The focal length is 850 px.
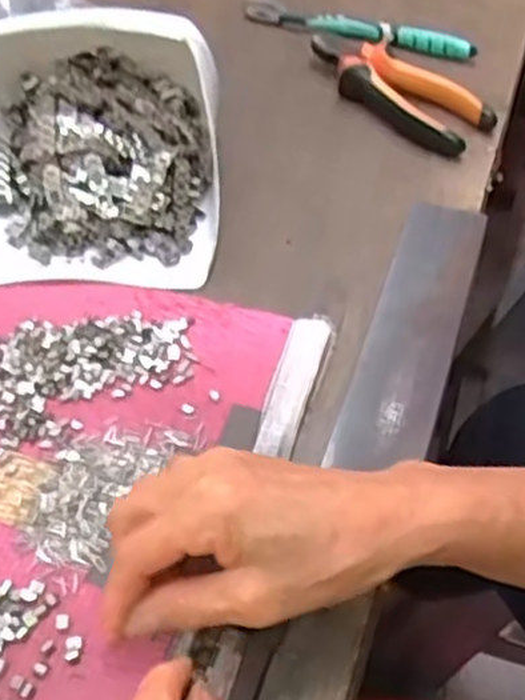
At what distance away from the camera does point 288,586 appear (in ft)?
1.052

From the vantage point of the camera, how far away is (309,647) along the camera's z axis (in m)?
0.375

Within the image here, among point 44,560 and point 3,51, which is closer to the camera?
point 44,560

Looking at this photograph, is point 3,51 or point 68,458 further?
point 3,51

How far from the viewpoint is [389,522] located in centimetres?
32.6

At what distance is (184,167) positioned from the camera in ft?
1.741

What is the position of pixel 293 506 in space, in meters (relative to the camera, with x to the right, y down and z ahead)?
(0.012, 0.059, 0.322)

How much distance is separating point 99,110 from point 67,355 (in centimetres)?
16.8

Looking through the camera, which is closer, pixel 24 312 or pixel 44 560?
pixel 44 560

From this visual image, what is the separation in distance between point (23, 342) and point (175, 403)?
0.309 feet

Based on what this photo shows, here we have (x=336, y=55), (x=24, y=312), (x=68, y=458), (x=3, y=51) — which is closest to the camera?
(x=68, y=458)

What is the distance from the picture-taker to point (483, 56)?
653 mm

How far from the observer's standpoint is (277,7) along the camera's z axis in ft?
2.229

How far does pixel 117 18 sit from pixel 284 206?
5.99 inches

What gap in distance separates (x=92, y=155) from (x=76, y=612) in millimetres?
272

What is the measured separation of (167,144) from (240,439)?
210 millimetres

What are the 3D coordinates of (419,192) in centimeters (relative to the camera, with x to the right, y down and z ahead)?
(10.4, -10.4, 56.3)

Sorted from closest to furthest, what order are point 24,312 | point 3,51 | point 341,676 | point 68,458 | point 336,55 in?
point 341,676 → point 68,458 → point 24,312 → point 3,51 → point 336,55

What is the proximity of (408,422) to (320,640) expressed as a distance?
123mm

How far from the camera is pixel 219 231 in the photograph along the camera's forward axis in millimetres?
521

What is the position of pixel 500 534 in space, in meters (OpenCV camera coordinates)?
(0.096, 0.074, 0.336)

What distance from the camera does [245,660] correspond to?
35.7 centimetres

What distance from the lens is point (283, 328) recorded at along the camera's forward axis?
0.472 meters
